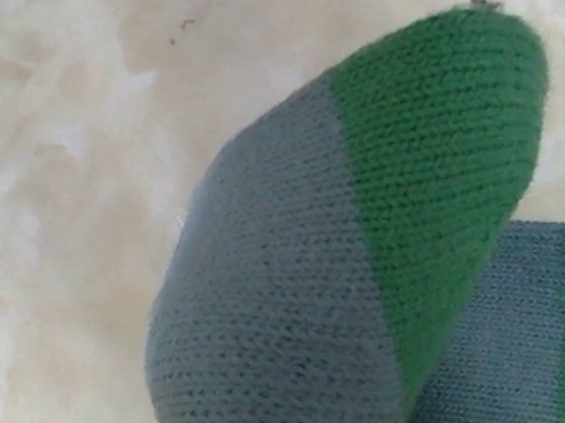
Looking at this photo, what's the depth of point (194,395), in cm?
6.7 centimeters.

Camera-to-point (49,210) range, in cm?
Its depth is about 13.6 centimeters.

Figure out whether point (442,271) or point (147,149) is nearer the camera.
Point (442,271).

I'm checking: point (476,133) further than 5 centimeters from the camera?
Yep.

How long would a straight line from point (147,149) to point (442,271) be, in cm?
Looks like 8.9 centimeters.

